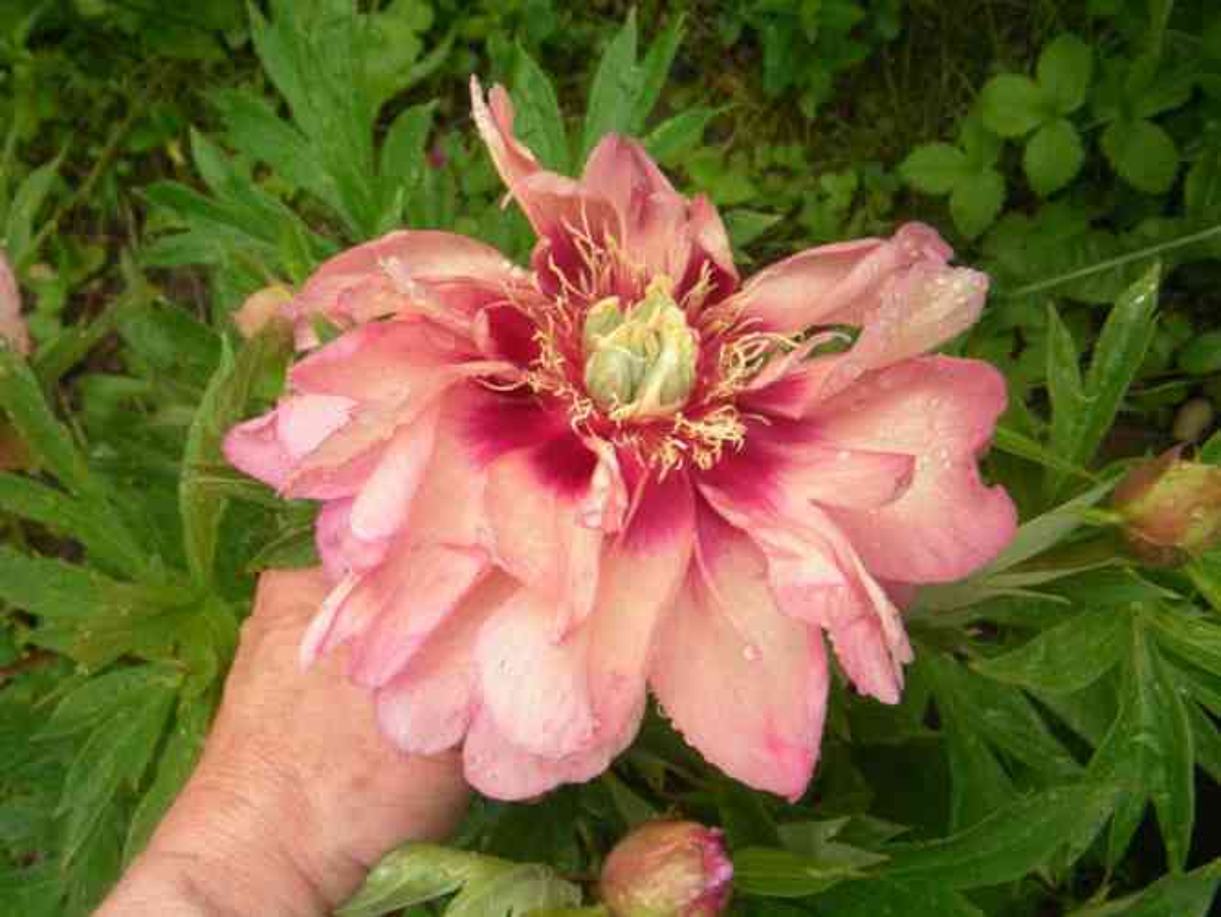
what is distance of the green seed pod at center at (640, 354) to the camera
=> The green seed pod at center at (640, 354) sits about 42.7 cm away.
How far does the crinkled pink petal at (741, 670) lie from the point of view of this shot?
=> Maybe 41.3 cm.
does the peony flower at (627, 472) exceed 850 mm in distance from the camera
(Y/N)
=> N
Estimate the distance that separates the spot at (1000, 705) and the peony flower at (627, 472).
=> Just about 15.9 cm.
